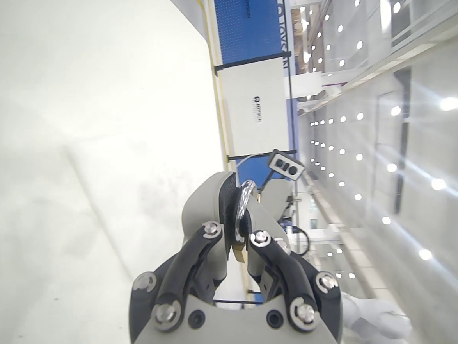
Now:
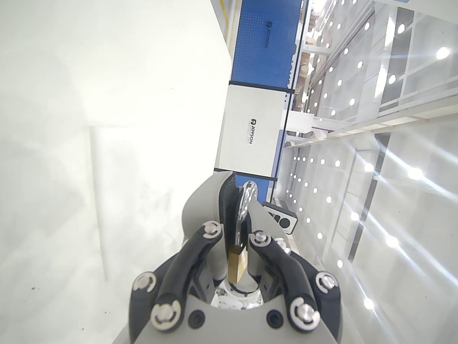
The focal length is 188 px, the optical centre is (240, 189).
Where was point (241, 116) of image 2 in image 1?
[242, 97]
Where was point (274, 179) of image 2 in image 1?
[294, 151]
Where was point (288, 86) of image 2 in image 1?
[284, 50]
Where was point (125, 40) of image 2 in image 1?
[72, 59]
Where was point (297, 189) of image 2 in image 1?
[322, 155]
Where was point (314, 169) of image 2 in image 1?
[335, 129]
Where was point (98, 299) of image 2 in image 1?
[127, 296]
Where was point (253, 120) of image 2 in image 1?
[256, 97]
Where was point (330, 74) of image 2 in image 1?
[327, 22]
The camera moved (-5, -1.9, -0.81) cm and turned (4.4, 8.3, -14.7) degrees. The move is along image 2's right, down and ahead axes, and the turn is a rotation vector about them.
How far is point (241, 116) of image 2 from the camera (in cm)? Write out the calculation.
In image 1: (242, 97)
Lens distortion: small
With the camera's turn undone = (242, 97) rotated by (-4.4, -8.3, 14.7) degrees = (236, 114)
Shift in x = 236 - 241 = -5 px, too small to triangulate
Depth by eye ~ 299.1 cm
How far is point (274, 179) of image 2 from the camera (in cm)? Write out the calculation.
In image 1: (294, 151)
Lens distortion: small
With the camera's turn undone = (294, 151) rotated by (-4.4, -8.3, 14.7) degrees = (271, 178)
Shift in x = 271 - 274 = -3 px, too small to triangulate
Depth by eye ~ 315.0 cm
